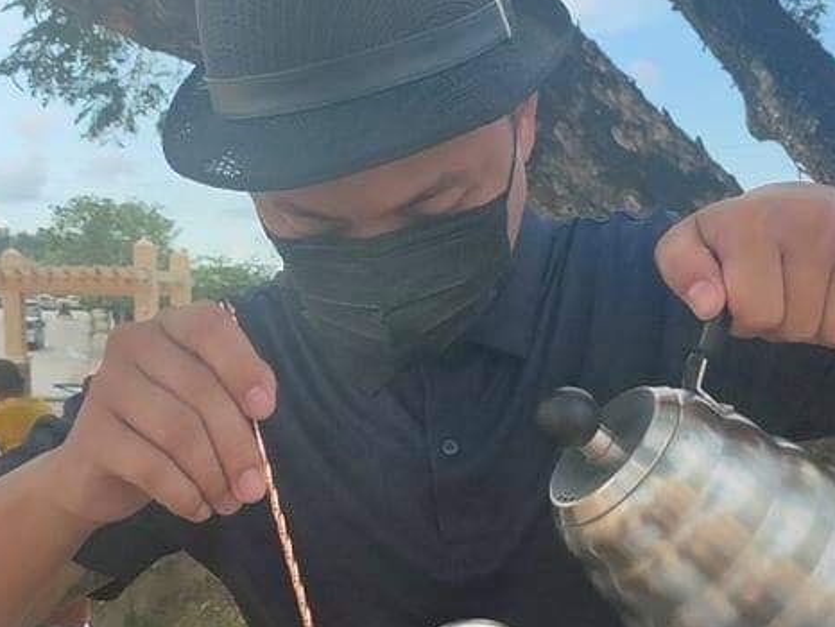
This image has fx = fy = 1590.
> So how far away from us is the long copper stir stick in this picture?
29.2 in.
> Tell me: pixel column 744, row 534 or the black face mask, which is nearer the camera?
That's pixel column 744, row 534.
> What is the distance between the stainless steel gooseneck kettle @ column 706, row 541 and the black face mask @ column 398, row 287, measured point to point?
The distance is about 11.4 in.
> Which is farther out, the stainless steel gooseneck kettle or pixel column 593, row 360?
Pixel column 593, row 360 is more distant.
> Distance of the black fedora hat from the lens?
The depth is 35.9 in.
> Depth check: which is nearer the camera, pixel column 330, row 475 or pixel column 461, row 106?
Pixel column 461, row 106.
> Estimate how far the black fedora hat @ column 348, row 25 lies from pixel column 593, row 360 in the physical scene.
It's about 10.7 in.
